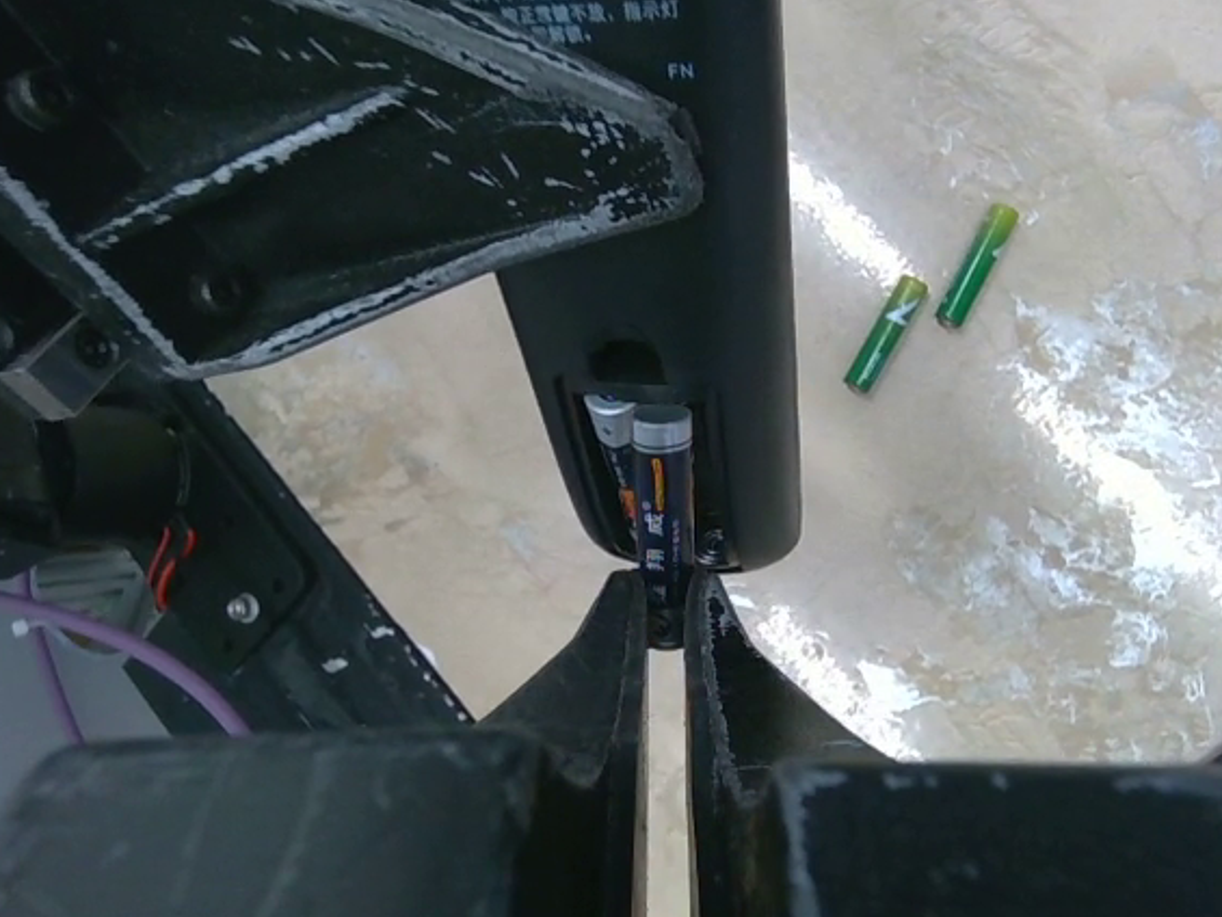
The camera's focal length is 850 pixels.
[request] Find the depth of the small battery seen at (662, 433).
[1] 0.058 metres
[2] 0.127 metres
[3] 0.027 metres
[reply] 2
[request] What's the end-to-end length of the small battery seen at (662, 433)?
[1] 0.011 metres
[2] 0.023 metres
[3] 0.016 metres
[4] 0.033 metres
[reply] 4
